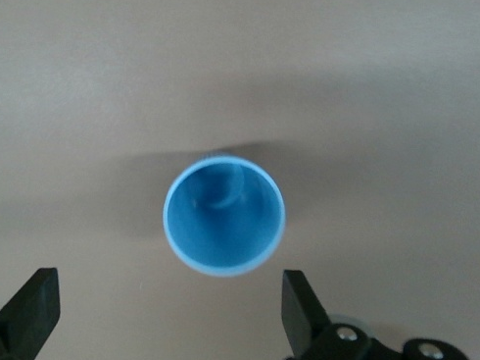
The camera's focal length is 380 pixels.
Along the gripper's forward direction, how far do the fingertips have left to the cup? Answer in a sentence.
Along where the gripper points, the separation between its tips and the cup is 7.6 inches.
In this wrist-cam shot, is the cup on the left or the right side of the fingers? Answer in a sentence.
To line up with the cup, the gripper must shift right.
